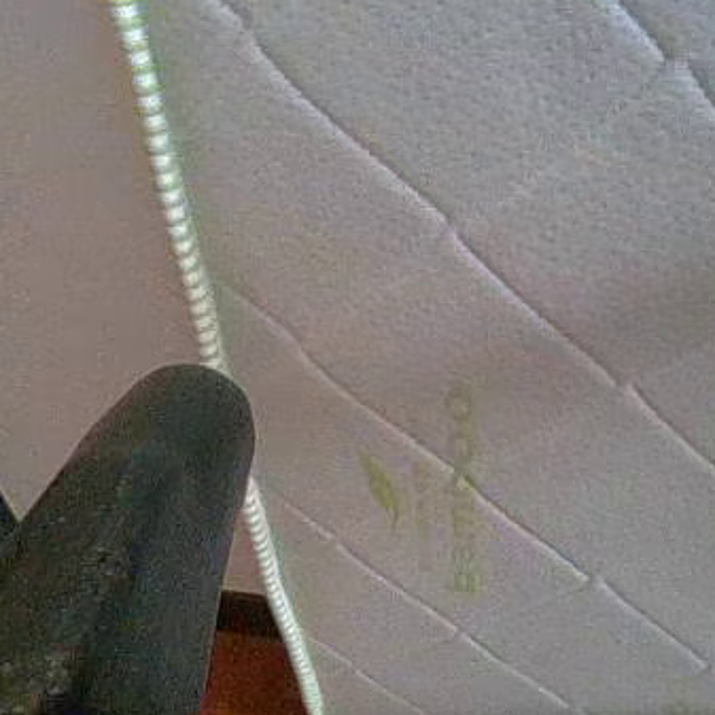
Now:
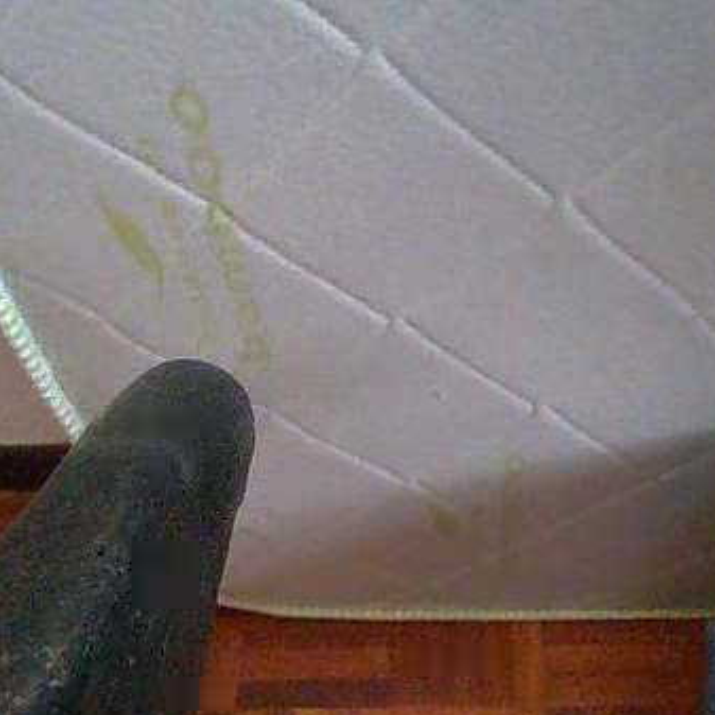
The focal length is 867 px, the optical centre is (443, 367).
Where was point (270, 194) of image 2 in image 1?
[510, 472]
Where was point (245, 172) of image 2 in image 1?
[493, 455]
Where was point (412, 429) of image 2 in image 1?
[588, 665]
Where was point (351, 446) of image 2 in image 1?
[528, 669]
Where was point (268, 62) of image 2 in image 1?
[534, 384]
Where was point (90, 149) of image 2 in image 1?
[371, 423]
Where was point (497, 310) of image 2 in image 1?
[688, 583]
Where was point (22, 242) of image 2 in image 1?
[294, 478]
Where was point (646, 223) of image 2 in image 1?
out of view
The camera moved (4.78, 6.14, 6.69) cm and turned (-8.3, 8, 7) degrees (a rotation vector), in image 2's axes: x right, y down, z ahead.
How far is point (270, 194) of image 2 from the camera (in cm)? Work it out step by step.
Same point in image 1: (510, 472)
Lens distortion: small
Corrected for the turn = (510, 472) rotated by (8.3, -8, -7) degrees = (393, 344)
Shift in y = 344 − 194 = 150 px
Pixels from centre = 344 − 367 = -23 px
Depth = (focal length × move down − pixels from centre × move ahead) ÷ shift = (867 × 6.14 − (-23) × 6.69) ÷ 150 = (5323.38 − (-153.87)) ÷ 150 = 5477.25 ÷ 150 = 36.5 cm
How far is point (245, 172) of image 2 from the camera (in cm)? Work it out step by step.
Same point in image 1: (493, 455)
Lens distortion: small
Corrected for the turn = (493, 455) rotated by (8.3, -8, -7) degrees = (375, 330)
Shift in y = 330 − 172 = 158 px
Pixels from centre = 330 − 367 = -37 px
Depth = (focal length × move down − pixels from centre × move ahead) ÷ shift = (867 × 6.14 − (-37) × 6.69) ÷ 158 = (5323.38 − (-247.53)) ÷ 158 = 5570.91 ÷ 158 = 35.3 cm
